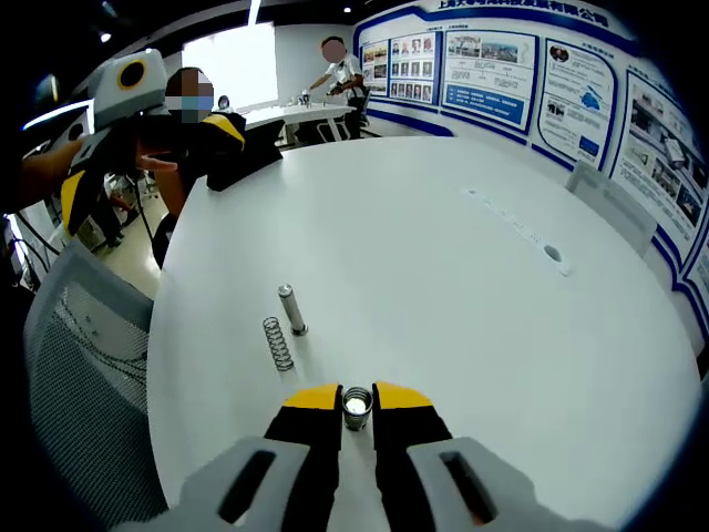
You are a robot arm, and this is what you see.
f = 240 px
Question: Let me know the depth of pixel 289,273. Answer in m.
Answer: 0.264 metres

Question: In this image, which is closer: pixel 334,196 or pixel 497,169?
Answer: pixel 334,196

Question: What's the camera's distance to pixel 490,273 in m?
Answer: 0.263 metres

